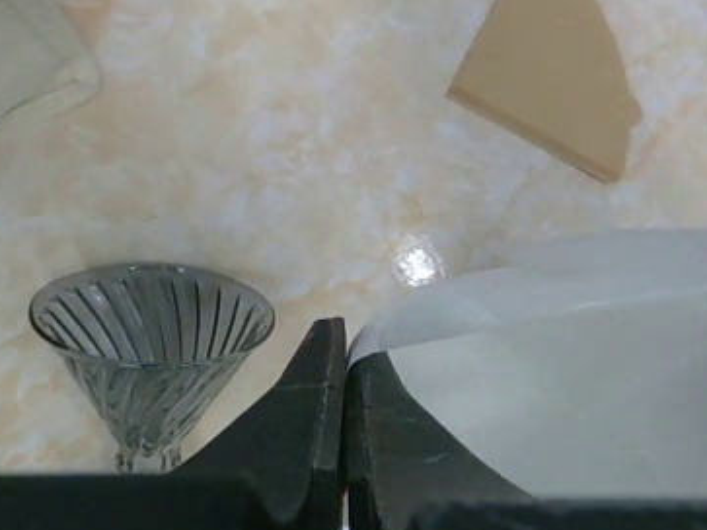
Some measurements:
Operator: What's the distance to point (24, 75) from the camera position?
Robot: 34.9 centimetres
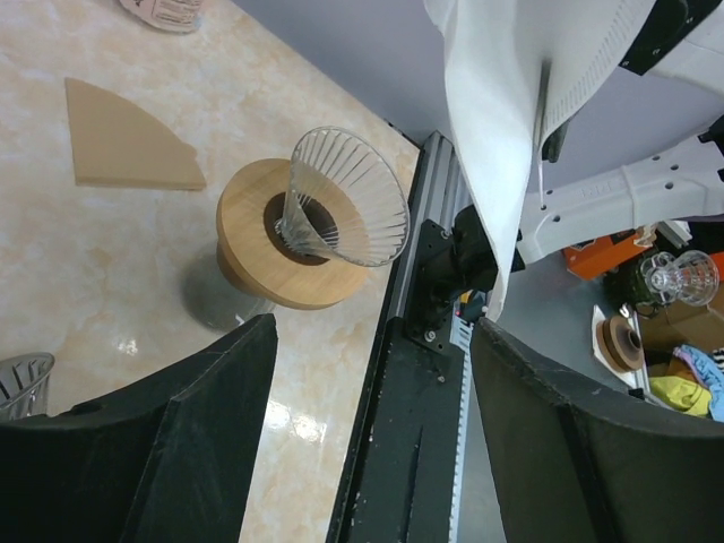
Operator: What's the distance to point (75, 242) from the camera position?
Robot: 36.3 centimetres
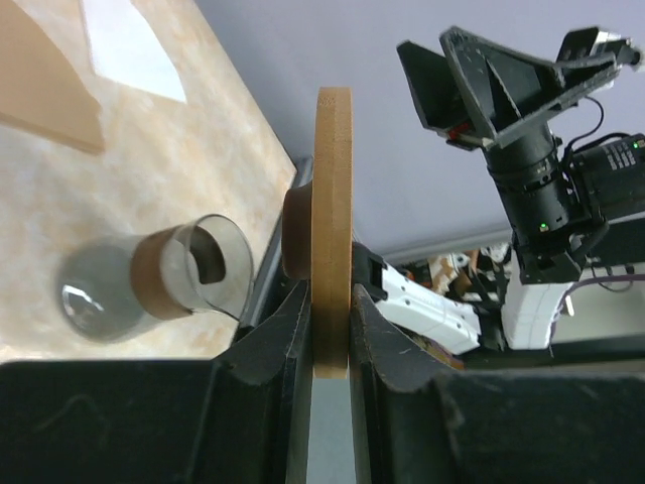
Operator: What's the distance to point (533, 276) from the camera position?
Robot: 42.5 centimetres
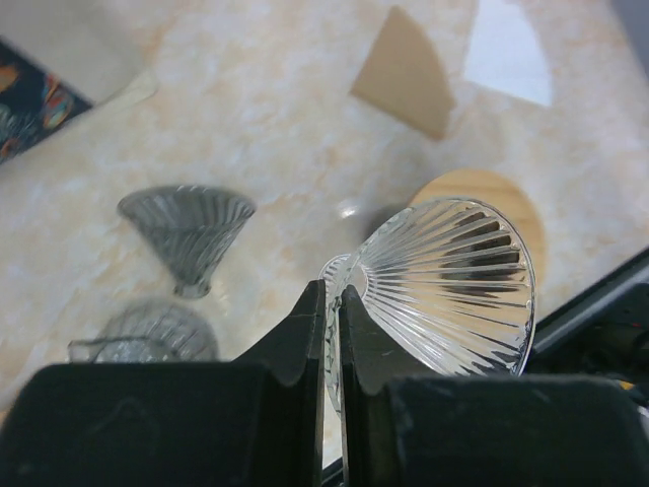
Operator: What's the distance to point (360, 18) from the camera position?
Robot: 42.9 centimetres
